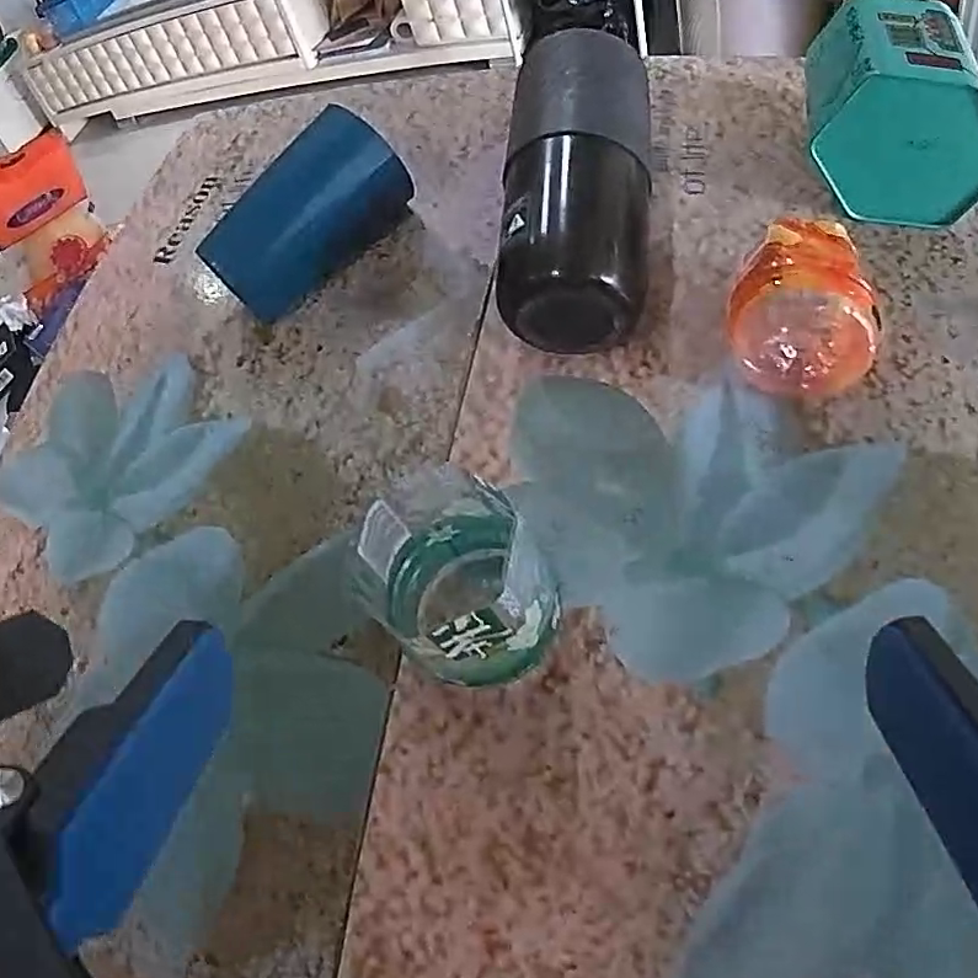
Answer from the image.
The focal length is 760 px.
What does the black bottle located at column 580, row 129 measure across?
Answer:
Approx. 6.8 cm.
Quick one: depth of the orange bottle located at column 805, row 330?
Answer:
Approx. 29.2 cm.
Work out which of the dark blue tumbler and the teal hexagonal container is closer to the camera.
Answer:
The teal hexagonal container.
